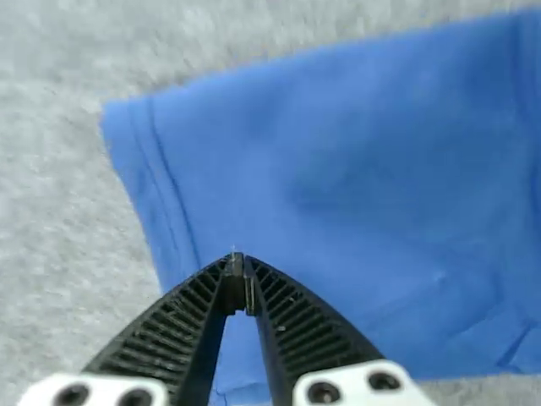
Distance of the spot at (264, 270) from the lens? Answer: About 120 mm
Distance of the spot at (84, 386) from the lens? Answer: About 72 mm
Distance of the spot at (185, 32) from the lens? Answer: About 158 mm
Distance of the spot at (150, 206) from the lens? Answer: About 169 mm
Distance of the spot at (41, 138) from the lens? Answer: About 173 mm
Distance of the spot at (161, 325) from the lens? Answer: About 93 mm
